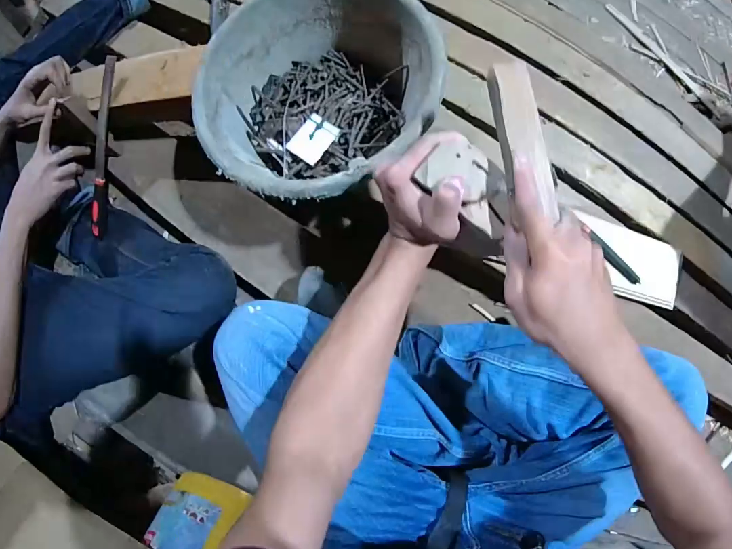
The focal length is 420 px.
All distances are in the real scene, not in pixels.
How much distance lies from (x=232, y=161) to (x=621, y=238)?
551 millimetres

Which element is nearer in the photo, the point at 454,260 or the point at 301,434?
the point at 301,434

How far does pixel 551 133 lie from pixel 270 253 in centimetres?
48.1

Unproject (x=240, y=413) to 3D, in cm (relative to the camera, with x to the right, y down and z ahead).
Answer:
(-13.5, 14.0, 40.4)

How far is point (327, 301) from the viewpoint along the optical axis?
491 mm

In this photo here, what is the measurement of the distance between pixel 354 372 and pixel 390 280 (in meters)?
0.082

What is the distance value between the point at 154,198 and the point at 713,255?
100.6 cm

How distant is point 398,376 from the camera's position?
46.1 cm

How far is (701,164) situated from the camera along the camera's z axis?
570 millimetres

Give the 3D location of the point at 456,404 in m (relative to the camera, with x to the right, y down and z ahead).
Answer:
(0.113, 0.171, 0.518)

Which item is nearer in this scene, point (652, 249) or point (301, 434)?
point (301, 434)

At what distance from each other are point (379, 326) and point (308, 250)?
1.358 ft

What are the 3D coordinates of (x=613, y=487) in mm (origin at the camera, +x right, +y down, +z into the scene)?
(273, 256, 377)

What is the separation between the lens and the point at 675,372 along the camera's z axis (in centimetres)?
36.0

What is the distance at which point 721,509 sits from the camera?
0.645 ft

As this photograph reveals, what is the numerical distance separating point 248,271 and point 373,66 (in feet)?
1.154

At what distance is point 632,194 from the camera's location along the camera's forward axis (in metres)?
0.580

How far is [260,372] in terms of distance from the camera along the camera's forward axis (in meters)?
0.387

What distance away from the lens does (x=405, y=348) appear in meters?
0.527

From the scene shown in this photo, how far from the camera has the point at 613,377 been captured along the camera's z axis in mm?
250
